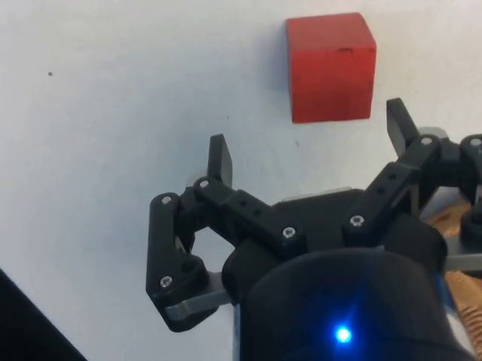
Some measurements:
Query: From this photo, how wide is the red block at pixel (x=330, y=66)?
Result: 4.8 cm
Query: I need the length of the red block at pixel (x=330, y=66).
Result: 6.9 cm
